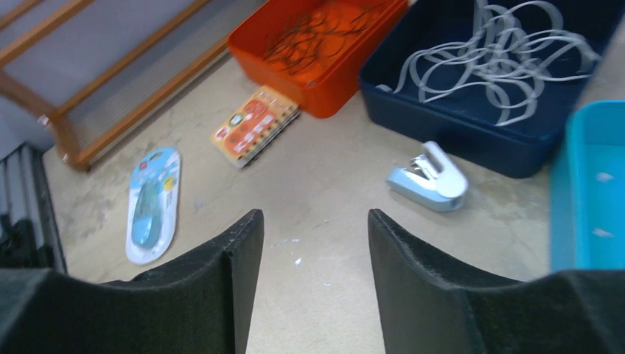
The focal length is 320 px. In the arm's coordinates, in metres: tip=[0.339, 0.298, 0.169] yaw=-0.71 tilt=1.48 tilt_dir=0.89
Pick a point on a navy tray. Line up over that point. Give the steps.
Navy tray: at (452, 121)
Where the gripper would land: (372, 295)
Offset right in the picture ≈ 0.089 m
Offset up in the picture ≈ 0.123 m
Picture right, in the arm's axes = (cos(yaw), sin(yaw)) = (cos(-0.71), sin(-0.71)) = (0.758, -0.652)
Picture up, in the arm's axes = (-sin(yaw), cos(yaw)) = (0.652, 0.758)
Move = offset right * picture right + offset up * picture up = 0.089 * (0.758, -0.652) + 0.123 * (0.652, 0.758) = (0.148, 0.035) m
Goal = tip + move = (0.339, 0.298) + (0.148, 0.035) = (0.487, 0.333) m
Distance to move = sqrt(0.148^2 + 0.035^2) = 0.152 m
Lined up to begin with (within 0.02 m)? 0.152 >= 0.02, so no
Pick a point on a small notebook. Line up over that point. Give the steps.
Small notebook: at (242, 136)
Where the gripper would land: (372, 295)
Offset right in the picture ≈ -0.143 m
Offset up in the picture ≈ 0.197 m
Picture right, in the arm's axes = (cos(yaw), sin(yaw)) = (cos(-0.71), sin(-0.71)) = (0.758, -0.652)
Picture up, in the arm's axes = (-sin(yaw), cos(yaw)) = (0.652, 0.758)
Move = offset right * picture right + offset up * picture up = -0.143 * (0.758, -0.652) + 0.197 * (0.652, 0.758) = (0.020, 0.243) m
Goal = tip + move = (0.339, 0.298) + (0.020, 0.243) = (0.359, 0.541) m
Distance to move = sqrt(0.020^2 + 0.243^2) = 0.244 m
Lined up to begin with (within 0.02 m)? 0.244 >= 0.02, so no
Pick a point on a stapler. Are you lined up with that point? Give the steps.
Stapler: at (433, 184)
Where the gripper would land: (372, 295)
Offset right in the picture ≈ 0.064 m
Offset up in the picture ≈ 0.082 m
Picture right, in the arm's axes = (cos(yaw), sin(yaw)) = (cos(-0.71), sin(-0.71)) = (0.758, -0.652)
Picture up, in the arm's axes = (-sin(yaw), cos(yaw)) = (0.652, 0.758)
Move = offset right * picture right + offset up * picture up = 0.064 * (0.758, -0.652) + 0.082 * (0.652, 0.758) = (0.102, 0.020) m
Goal = tip + move = (0.339, 0.298) + (0.102, 0.020) = (0.441, 0.318) m
Distance to move = sqrt(0.102^2 + 0.020^2) = 0.104 m
Lined up (within 0.02 m)? 0.104 >= 0.02, so no
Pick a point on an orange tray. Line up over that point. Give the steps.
Orange tray: at (306, 60)
Where the gripper would land: (372, 295)
Offset right in the picture ≈ -0.060 m
Offset up in the picture ≈ 0.315 m
Picture right, in the arm's axes = (cos(yaw), sin(yaw)) = (cos(-0.71), sin(-0.71)) = (0.758, -0.652)
Picture up, in the arm's axes = (-sin(yaw), cos(yaw)) = (0.652, 0.758)
Move = offset right * picture right + offset up * picture up = -0.060 * (0.758, -0.652) + 0.315 * (0.652, 0.758) = (0.160, 0.278) m
Goal = tip + move = (0.339, 0.298) + (0.160, 0.278) = (0.499, 0.576) m
Distance to move = sqrt(0.160^2 + 0.278^2) = 0.321 m
Lined up to begin with (within 0.02 m)? 0.321 >= 0.02, so no
